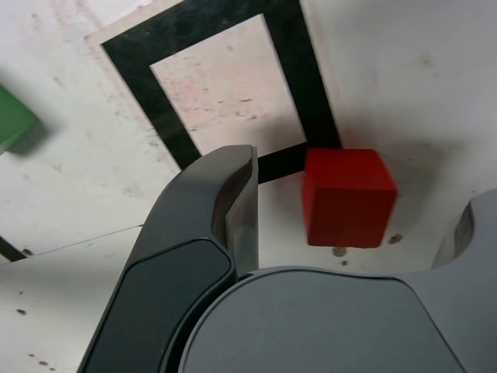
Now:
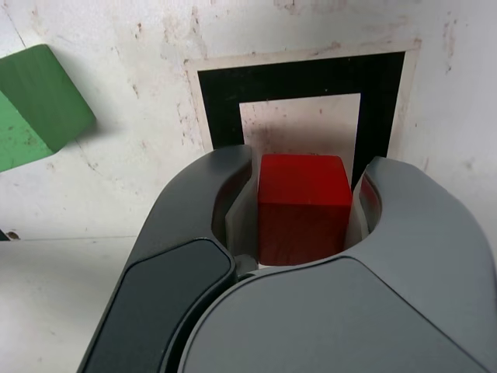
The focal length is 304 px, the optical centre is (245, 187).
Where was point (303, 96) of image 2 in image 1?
[206, 37]
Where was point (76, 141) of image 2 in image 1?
[33, 146]
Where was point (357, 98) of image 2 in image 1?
[260, 20]
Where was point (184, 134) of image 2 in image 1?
[117, 113]
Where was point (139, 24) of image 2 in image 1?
[33, 15]
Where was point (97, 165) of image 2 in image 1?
[61, 166]
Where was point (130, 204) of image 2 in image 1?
[103, 198]
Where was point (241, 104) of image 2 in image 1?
[152, 66]
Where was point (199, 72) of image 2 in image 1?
[102, 45]
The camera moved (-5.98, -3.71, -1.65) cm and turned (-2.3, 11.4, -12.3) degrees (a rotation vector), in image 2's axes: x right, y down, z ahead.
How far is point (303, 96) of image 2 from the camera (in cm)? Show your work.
Match in image 1: (206, 37)
Lens distortion: small
Without the rotation = (206, 37) rotated by (2.3, -11.4, 12.3) degrees = (178, 4)
Shift in x = 178 - 303 = -125 px
Pixels from centre = 178 - 245 = -67 px
Depth = (focal length * move right - pixels from centre * move ahead) / shift = (304 * (-5.98) - (-67) * (-1.65)) / (-125) = (-1817.92 - 110.55) / (-125) = -1928.47 / (-125) = 15.4 cm
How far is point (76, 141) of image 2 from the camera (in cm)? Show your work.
Match in image 1: (33, 146)
Lens distortion: small
Without the rotation = (33, 146) rotated by (2.3, -11.4, 12.3) degrees = (-56, 65)
Shift in x = -56 - 76 = -132 px
Pixels from centre = -56 - 245 = -301 px
Depth = (focal length * move right - pixels from centre * move ahead) / shift = (304 * (-5.98) - (-301) * (-1.65)) / (-132) = (-1817.92 - 496.65) / (-132) = -2314.57 / (-132) = 17.5 cm
